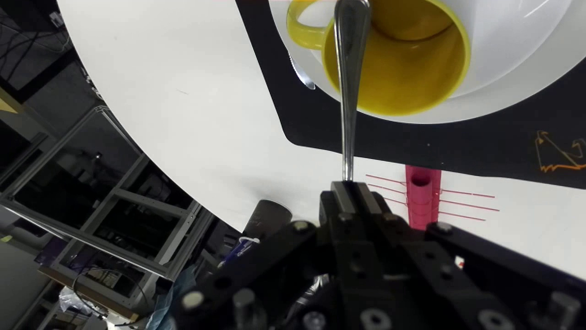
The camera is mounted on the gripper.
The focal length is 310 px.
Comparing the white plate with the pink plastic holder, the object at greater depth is the pink plastic holder.
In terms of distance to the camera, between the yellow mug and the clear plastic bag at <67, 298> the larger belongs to the clear plastic bag.
